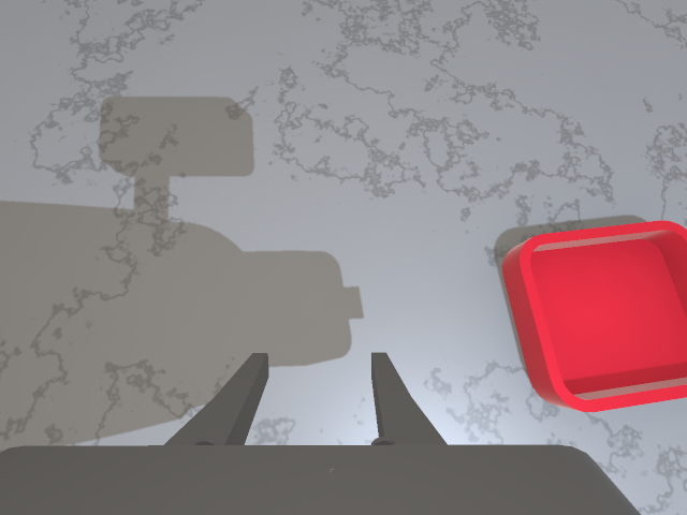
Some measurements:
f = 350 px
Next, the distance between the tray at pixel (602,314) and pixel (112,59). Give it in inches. 13.8 in
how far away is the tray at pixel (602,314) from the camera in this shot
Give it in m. 0.203 m
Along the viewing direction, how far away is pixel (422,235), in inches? 8.4 in
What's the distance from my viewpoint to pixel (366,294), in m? 0.203 m
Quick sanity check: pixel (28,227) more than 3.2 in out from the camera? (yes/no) yes
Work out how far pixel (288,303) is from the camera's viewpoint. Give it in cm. 19.9 cm
